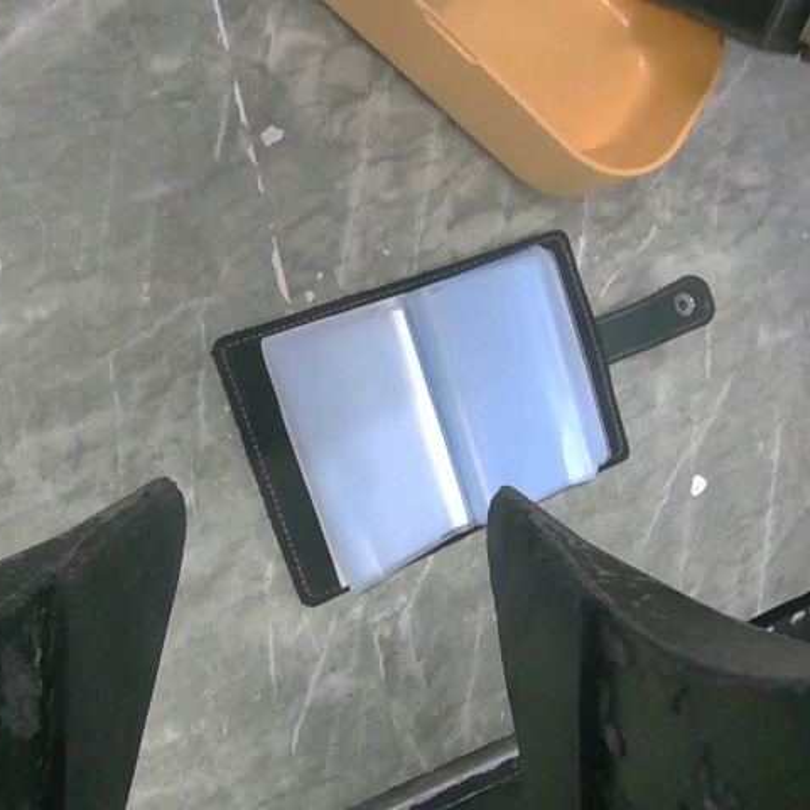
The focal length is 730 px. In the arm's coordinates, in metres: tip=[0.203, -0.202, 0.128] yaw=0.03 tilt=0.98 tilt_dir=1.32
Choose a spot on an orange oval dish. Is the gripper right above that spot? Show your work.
Orange oval dish: pixel (572, 80)
Where the gripper would land: (220, 469)
Gap right in the picture ≈ 0.143 m
Gap up in the picture ≈ 0.165 m
Picture right, in the arm's axes = (cos(yaw), sin(yaw)) = (cos(0.03), sin(0.03)) = (1.000, 0.030)
Picture up, in the arm's axes = (-sin(yaw), cos(yaw)) = (-0.030, 1.000)
Move = gap right × picture right + gap up × picture up = 0.143 × (1.000, 0.030) + 0.165 × (-0.030, 1.000) = (0.138, 0.169) m
New position = tip + move = (0.203, -0.202) + (0.138, 0.169) = (0.341, -0.033) m
Distance to move = √(0.138² + 0.169²) = 0.218 m
Lined up (within 0.02 m)? 0.218 ≥ 0.02, so no
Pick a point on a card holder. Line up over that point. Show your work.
Card holder: pixel (422, 395)
Where the gripper would land: (220, 469)
Gap right in the picture ≈ 0.074 m
Gap up in the picture ≈ 0.028 m
Picture right, in the arm's axes = (cos(yaw), sin(yaw)) = (cos(0.03), sin(0.03)) = (1.000, 0.030)
Picture up, in the arm's axes = (-sin(yaw), cos(yaw)) = (-0.030, 1.000)
Move = gap right × picture right + gap up × picture up = 0.074 × (1.000, 0.030) + 0.028 × (-0.030, 1.000) = (0.073, 0.030) m
New position = tip + move = (0.203, -0.202) + (0.073, 0.030) = (0.276, -0.172) m
Distance to move = √(0.073² + 0.030²) = 0.079 m
Already lined up (within 0.02 m)? 0.079 ≥ 0.02, so no
